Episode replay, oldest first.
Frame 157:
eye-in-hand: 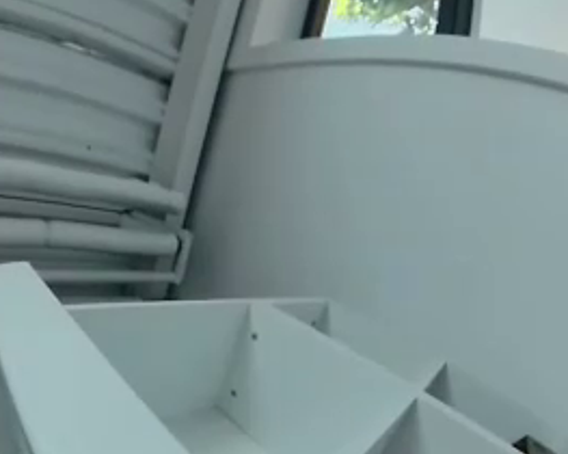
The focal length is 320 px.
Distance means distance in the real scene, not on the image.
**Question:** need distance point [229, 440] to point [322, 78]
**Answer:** 112.7 cm

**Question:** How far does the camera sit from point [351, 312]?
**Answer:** 80.0 cm

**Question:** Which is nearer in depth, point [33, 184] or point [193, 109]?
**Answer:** Point [33, 184]

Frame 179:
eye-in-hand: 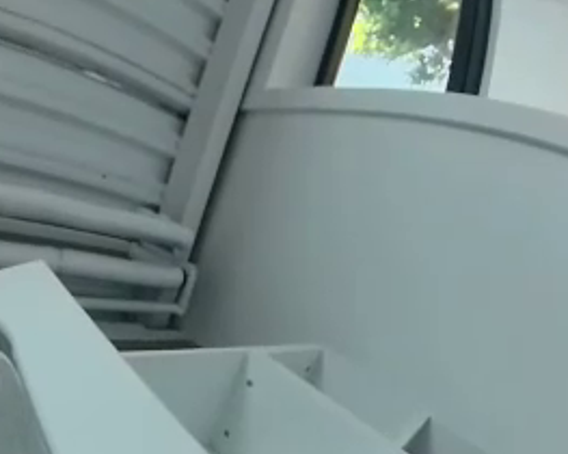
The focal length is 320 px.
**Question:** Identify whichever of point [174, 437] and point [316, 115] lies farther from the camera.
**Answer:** Point [316, 115]

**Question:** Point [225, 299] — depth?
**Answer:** 129.3 cm

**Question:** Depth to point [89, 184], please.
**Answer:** 121.4 cm

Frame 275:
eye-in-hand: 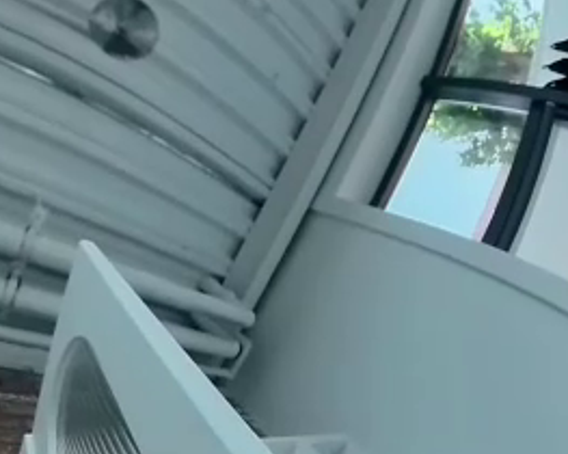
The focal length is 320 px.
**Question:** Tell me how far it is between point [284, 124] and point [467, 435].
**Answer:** 157.7 cm

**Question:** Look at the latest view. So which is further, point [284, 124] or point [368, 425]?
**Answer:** Point [284, 124]

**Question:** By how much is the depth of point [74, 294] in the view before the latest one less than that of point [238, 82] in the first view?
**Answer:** 50.2 cm

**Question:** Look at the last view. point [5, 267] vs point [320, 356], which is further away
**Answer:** Point [320, 356]

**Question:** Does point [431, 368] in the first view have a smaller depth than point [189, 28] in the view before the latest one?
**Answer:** Yes

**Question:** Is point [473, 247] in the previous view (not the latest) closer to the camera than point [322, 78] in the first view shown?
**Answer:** Yes

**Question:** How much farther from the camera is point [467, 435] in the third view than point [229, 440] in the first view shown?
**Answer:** 39.1 cm

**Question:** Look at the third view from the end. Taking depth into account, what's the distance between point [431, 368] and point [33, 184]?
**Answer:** 102.1 cm

